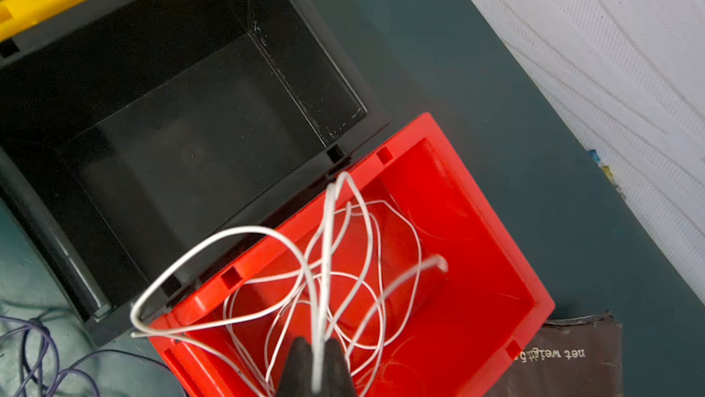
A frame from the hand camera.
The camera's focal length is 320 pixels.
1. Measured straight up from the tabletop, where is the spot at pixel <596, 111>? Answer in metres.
0.017 metres
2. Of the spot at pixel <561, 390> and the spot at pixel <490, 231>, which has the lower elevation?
The spot at pixel <561, 390>
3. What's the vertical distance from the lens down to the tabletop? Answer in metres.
0.229 metres
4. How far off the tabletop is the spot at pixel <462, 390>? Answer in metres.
0.078 metres
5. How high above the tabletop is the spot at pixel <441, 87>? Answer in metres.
0.000 metres
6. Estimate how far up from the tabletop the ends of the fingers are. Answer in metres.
0.130 metres
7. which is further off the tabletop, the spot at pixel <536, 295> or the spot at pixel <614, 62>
The spot at pixel <536, 295>
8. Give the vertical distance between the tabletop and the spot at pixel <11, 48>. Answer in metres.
0.082 metres
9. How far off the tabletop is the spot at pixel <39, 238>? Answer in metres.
0.042 metres
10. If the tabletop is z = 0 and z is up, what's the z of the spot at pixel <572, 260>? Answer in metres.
0.000 metres
